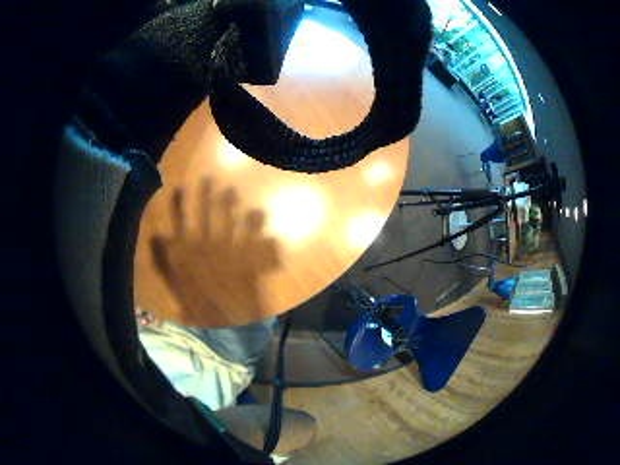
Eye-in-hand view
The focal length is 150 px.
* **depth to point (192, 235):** 170 millimeters.
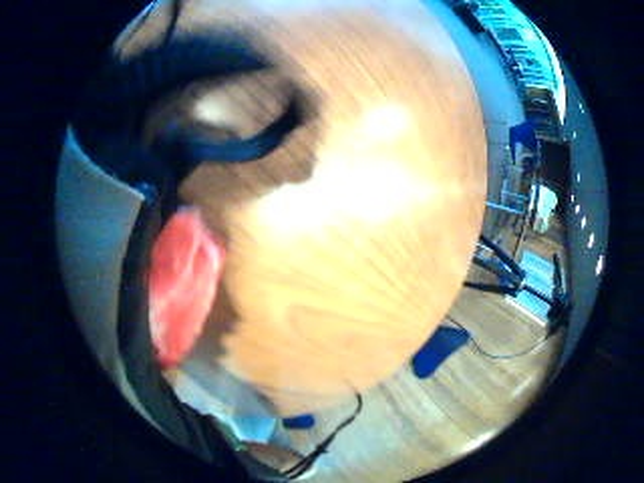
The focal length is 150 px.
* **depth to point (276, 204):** 60 millimeters.
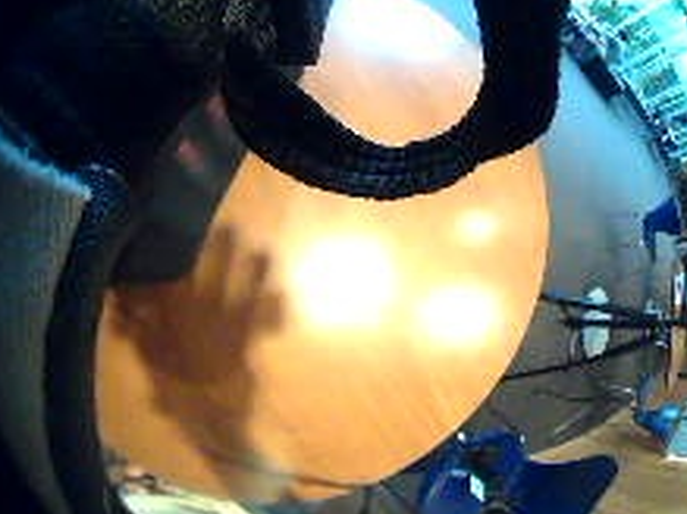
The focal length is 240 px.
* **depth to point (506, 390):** 941 millimeters.
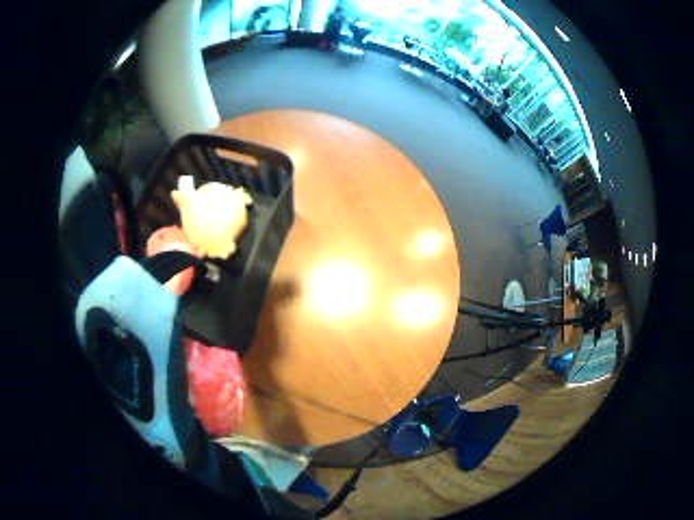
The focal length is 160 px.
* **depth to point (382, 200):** 399 millimeters.
